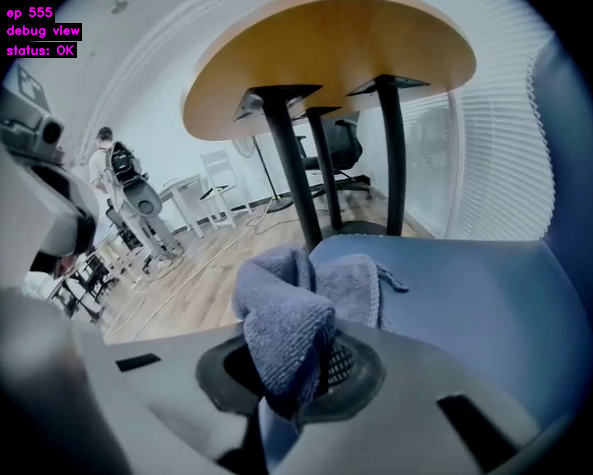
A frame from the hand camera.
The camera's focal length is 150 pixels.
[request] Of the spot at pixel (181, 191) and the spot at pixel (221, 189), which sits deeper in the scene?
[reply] spot at pixel (181, 191)
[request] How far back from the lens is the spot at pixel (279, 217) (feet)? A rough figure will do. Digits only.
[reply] 5
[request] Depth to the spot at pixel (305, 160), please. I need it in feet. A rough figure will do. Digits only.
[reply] 4
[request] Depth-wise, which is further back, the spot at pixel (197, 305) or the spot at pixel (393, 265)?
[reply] spot at pixel (197, 305)
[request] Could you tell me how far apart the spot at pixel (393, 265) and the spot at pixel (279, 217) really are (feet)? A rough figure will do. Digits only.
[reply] 4
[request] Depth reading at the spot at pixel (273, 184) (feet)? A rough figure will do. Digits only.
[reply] 6
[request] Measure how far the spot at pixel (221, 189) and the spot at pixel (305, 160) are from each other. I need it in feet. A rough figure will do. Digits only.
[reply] 3
